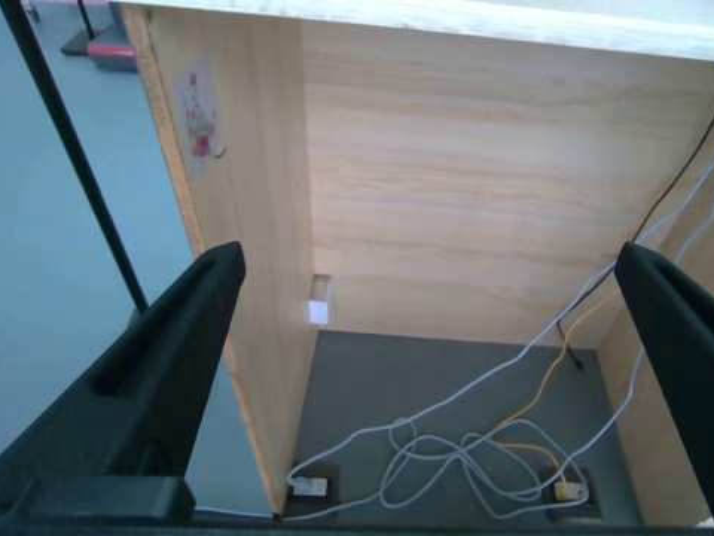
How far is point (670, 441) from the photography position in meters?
0.954

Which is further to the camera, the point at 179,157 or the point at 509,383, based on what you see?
the point at 509,383

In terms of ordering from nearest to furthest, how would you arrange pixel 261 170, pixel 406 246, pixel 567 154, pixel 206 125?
pixel 206 125, pixel 261 170, pixel 567 154, pixel 406 246

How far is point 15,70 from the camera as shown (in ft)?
6.876

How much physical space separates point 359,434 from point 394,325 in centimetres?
28.7

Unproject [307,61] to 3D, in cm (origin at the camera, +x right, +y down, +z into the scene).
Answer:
(-7.8, -33.4, 83.6)

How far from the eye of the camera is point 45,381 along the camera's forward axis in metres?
1.248

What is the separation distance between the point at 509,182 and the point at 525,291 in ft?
1.043

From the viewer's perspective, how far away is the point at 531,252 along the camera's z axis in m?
1.080

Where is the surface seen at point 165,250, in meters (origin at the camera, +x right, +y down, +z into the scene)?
(-0.588, -0.050, 1.627)

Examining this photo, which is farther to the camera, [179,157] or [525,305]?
[525,305]

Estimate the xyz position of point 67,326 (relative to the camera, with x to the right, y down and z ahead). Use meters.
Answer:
(-0.733, 0.152, 1.355)

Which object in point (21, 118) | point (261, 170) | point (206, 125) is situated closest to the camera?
point (206, 125)

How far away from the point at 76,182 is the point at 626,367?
1.714 m

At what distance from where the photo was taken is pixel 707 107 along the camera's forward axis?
81.9 cm

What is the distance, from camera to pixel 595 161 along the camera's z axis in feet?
2.986

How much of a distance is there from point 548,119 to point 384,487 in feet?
2.635

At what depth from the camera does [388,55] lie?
0.817m

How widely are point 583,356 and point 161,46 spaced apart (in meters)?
1.222

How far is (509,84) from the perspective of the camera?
830 mm

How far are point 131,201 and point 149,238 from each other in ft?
0.647

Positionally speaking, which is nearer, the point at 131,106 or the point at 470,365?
the point at 470,365

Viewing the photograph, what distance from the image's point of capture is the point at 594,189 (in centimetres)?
95.2
